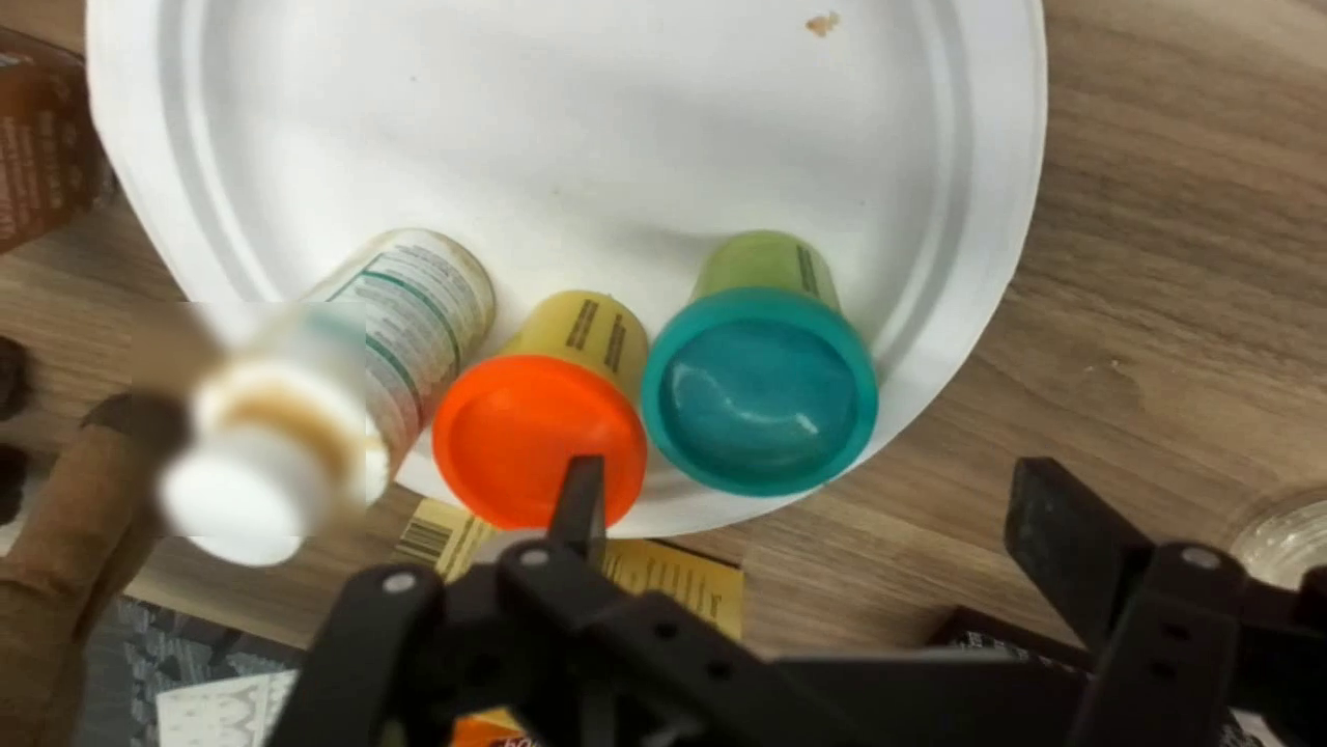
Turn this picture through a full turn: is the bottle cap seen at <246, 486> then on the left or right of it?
left

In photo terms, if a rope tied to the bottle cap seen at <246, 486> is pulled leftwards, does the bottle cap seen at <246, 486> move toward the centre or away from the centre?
away from the centre

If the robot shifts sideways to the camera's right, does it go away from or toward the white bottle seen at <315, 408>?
away from

